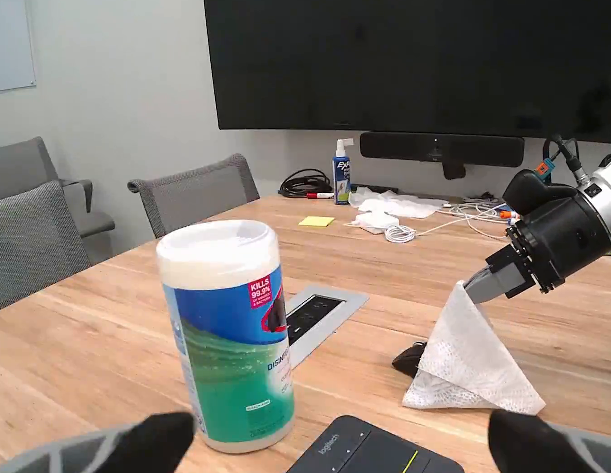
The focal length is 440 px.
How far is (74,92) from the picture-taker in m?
2.280

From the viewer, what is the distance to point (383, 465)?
367 mm

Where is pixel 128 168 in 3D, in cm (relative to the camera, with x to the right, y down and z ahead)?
(-86.9, -34.6, 221.9)

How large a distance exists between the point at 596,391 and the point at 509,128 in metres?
0.824

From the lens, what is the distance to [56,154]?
2548mm

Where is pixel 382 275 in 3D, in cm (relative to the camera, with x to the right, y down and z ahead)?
(14.5, 6.8, 82.1)

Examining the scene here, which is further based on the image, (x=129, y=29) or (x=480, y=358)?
(x=129, y=29)

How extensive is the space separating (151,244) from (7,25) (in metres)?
2.062

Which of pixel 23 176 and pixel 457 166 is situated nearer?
pixel 457 166

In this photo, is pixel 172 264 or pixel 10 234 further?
pixel 10 234

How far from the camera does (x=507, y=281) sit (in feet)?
1.381

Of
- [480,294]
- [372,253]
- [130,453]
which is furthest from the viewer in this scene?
[372,253]

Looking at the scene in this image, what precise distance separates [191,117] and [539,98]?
4.405 ft

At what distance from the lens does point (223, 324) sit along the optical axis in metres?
0.368

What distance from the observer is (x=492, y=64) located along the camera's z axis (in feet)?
3.589

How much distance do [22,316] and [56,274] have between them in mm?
278

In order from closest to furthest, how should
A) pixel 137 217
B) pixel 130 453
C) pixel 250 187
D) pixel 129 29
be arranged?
pixel 130 453 → pixel 250 187 → pixel 129 29 → pixel 137 217

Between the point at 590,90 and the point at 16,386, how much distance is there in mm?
1271

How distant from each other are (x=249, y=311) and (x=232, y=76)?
1.339 meters

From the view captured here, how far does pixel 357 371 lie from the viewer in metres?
0.538

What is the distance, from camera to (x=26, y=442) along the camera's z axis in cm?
44.9

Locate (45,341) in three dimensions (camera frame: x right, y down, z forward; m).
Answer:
(-0.411, 0.157, 0.668)

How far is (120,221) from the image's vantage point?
2388mm
